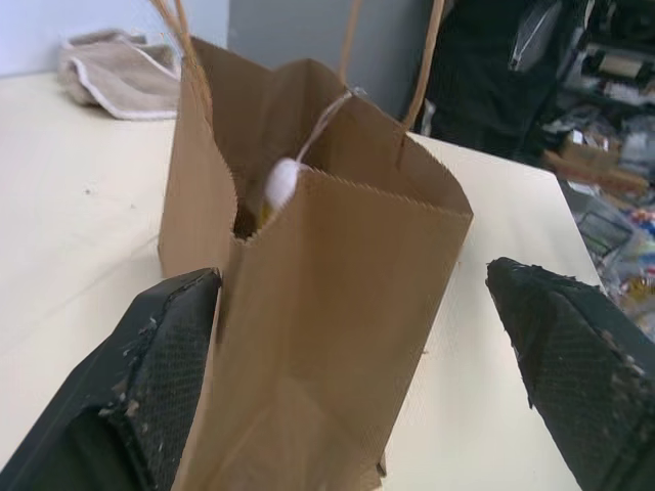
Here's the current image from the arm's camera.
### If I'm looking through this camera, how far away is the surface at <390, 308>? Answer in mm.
~139 mm

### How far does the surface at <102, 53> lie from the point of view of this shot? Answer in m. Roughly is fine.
~0.58 m

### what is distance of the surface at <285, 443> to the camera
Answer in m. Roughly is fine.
~0.17 m

